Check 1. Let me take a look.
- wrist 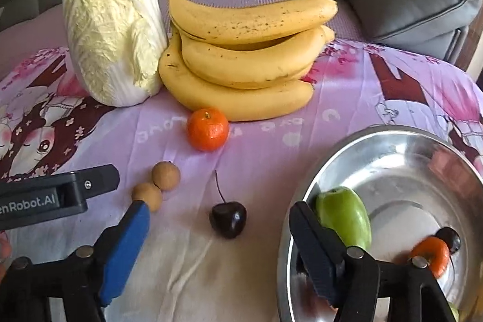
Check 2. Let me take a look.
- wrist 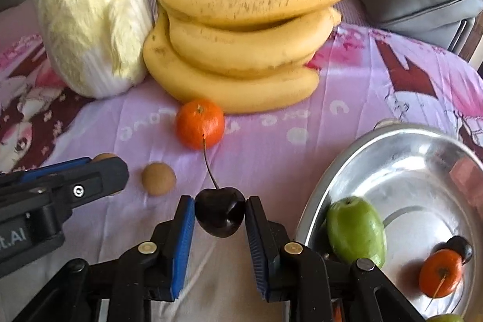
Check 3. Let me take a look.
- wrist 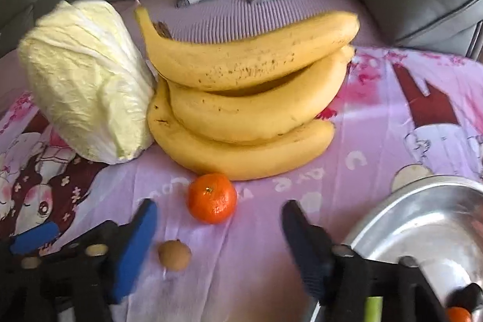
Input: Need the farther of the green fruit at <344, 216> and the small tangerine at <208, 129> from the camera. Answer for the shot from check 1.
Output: The small tangerine.
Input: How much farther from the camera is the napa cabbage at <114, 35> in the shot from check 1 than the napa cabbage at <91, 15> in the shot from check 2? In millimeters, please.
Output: 43 mm.
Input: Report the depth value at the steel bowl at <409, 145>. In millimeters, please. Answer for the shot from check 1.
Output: 174 mm.
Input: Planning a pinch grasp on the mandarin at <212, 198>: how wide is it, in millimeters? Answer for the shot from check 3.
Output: 39 mm.
